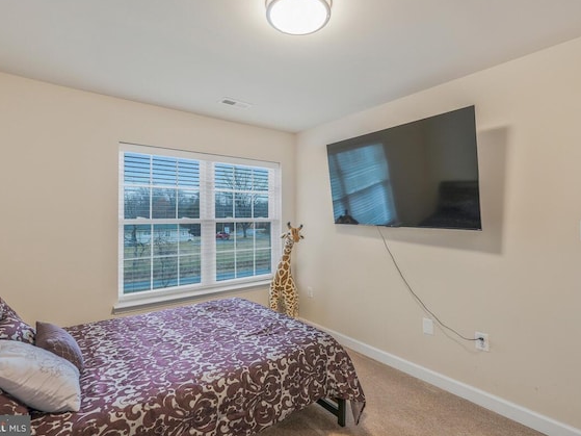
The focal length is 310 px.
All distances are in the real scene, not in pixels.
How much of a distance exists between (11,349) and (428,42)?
2.71 meters

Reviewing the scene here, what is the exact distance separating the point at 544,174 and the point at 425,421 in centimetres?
180

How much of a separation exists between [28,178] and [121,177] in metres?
0.66

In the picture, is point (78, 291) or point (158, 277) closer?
point (78, 291)

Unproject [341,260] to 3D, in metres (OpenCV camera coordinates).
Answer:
(0.55, 0.46, 3.40)

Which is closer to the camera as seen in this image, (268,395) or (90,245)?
(268,395)

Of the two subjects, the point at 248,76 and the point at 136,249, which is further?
the point at 136,249

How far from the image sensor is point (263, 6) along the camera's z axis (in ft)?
5.14

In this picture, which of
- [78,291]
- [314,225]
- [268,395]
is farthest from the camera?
[314,225]

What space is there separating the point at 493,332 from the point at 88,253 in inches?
128

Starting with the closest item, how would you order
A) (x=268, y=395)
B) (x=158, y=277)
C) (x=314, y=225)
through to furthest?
(x=268, y=395), (x=158, y=277), (x=314, y=225)

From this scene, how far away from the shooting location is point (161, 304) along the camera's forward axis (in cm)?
301

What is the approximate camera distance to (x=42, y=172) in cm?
246

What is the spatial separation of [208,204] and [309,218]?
3.95ft

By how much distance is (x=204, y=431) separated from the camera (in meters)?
1.49

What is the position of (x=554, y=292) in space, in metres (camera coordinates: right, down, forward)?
(1.67, 0.47, 1.98)

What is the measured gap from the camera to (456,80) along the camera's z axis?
2.43 m

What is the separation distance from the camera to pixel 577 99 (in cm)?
188

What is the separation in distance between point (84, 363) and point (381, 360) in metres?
2.42

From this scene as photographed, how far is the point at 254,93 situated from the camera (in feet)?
8.76

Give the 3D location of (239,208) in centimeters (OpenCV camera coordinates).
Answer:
(-60, -11, 369)

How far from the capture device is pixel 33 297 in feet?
7.96

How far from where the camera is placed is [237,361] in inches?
68.7
